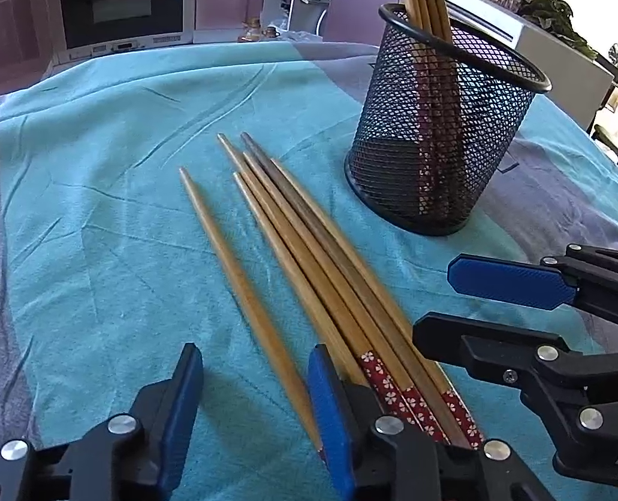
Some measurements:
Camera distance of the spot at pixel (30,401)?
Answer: 9.5 cm.
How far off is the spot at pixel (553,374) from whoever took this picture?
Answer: 8.6 cm.
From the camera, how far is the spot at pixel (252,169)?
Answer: 19.6 cm.
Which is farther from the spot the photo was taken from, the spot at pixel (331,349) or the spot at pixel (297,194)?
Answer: The spot at pixel (297,194).
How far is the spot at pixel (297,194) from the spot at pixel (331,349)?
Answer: 8.5 cm.
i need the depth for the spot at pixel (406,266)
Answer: 17.5 cm.
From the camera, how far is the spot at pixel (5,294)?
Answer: 11.7 cm.
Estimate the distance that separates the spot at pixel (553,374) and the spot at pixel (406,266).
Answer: 9.7 cm.
